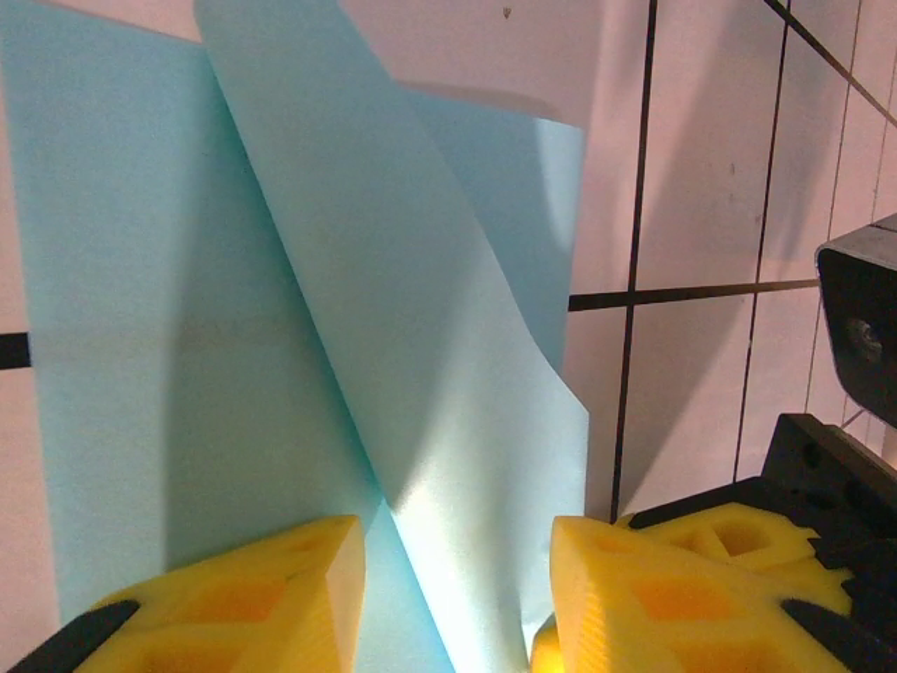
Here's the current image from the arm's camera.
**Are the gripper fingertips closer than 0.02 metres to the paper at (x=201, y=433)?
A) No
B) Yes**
A

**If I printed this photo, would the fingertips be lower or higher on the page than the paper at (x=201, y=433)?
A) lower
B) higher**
A

